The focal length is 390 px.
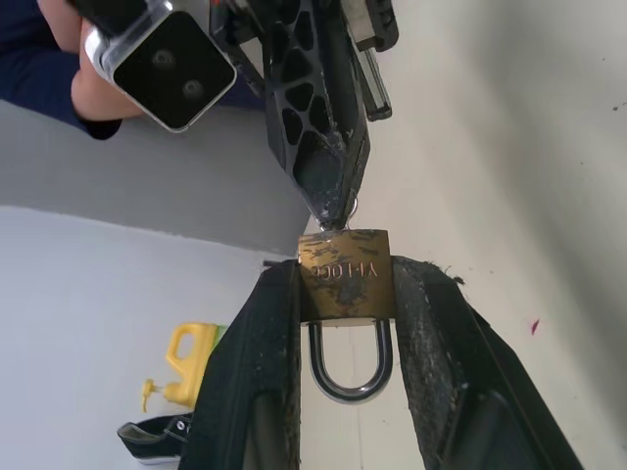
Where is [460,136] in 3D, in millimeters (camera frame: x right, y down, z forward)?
(99, -67, 258)

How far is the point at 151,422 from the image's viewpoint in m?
0.581

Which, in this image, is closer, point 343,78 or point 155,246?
point 343,78

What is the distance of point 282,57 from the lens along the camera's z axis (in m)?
0.105

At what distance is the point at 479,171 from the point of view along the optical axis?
233 mm

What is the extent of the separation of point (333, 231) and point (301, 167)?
0.019 m

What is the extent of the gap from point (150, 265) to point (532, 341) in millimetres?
804

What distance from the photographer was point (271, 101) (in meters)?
0.106

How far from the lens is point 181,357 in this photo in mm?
700

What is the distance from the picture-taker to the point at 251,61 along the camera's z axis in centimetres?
14.2

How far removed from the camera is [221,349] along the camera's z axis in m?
0.069

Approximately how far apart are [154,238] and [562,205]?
84.5cm

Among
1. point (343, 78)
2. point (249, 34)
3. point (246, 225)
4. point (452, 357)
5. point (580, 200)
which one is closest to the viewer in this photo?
point (452, 357)

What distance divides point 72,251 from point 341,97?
89.1 cm

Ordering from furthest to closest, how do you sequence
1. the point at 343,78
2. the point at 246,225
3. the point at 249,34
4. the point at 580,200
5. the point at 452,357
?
1. the point at 246,225
2. the point at 580,200
3. the point at 249,34
4. the point at 343,78
5. the point at 452,357

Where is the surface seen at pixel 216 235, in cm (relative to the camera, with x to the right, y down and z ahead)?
(-22.1, -0.2, 87.9)

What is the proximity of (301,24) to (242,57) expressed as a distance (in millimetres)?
44

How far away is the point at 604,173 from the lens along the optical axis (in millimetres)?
149

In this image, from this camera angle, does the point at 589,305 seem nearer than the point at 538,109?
Yes

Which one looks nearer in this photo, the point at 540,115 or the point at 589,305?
the point at 589,305

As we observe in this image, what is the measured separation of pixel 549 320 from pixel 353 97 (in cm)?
13.3

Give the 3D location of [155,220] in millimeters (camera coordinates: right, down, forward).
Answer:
(-350, -35, 851)

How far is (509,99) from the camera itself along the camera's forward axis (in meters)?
0.214
